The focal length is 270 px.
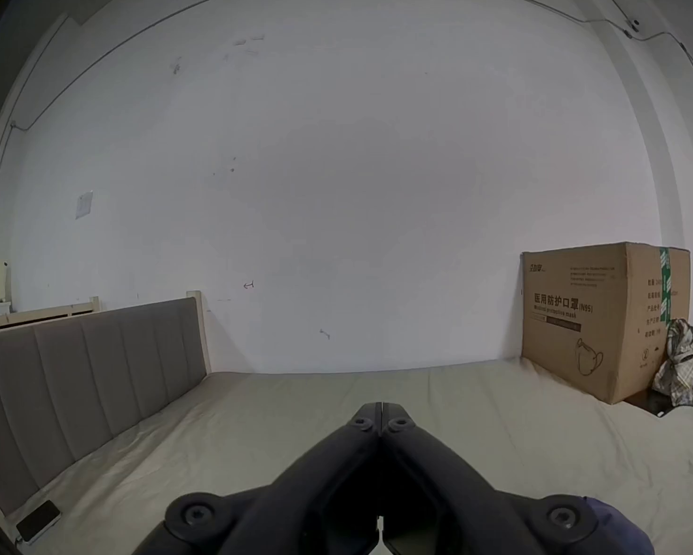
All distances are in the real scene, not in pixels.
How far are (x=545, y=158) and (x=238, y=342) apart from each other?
1.794 metres

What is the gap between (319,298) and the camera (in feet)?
3.735

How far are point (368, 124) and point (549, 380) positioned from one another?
4.354ft

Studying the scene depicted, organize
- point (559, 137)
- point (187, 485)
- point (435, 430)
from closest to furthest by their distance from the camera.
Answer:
point (187, 485) < point (435, 430) < point (559, 137)

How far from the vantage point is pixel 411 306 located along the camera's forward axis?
1.109 m

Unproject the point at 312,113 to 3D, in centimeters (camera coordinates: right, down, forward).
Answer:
(-18.5, -78.5, 112.7)

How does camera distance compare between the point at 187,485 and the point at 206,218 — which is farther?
the point at 206,218

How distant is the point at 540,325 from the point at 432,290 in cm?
51.4

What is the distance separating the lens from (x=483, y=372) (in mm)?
935

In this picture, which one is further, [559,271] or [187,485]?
[559,271]

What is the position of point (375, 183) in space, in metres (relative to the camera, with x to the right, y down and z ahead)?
(0.117, -0.409, 1.112)

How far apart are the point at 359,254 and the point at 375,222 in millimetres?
152

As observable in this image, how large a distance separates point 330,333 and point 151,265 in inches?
40.74

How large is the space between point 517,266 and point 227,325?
1385 millimetres

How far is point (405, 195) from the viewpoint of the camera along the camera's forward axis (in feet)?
3.619

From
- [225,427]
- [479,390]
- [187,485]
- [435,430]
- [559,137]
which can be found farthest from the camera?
[559,137]

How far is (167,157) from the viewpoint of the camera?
119.0 cm

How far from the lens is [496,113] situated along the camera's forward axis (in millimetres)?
1055

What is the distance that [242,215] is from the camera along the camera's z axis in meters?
1.158

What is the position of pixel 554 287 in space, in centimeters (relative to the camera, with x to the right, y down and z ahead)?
(81.2, 3.1, 82.7)

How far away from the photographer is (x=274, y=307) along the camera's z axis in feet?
3.786

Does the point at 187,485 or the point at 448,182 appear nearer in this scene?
the point at 187,485

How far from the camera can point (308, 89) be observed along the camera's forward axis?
1.127 meters
